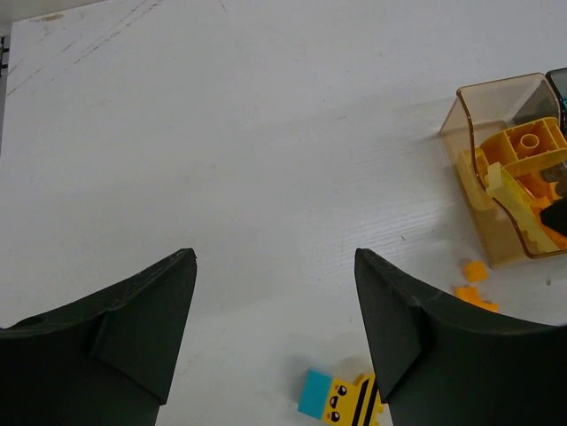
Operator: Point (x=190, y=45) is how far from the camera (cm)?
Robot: Approximately 43.7 cm.
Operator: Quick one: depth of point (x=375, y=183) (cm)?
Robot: Approximately 35.3 cm.
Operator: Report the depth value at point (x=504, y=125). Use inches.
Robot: Approximately 14.2 in.
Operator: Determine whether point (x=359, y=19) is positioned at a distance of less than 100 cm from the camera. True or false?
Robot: True.
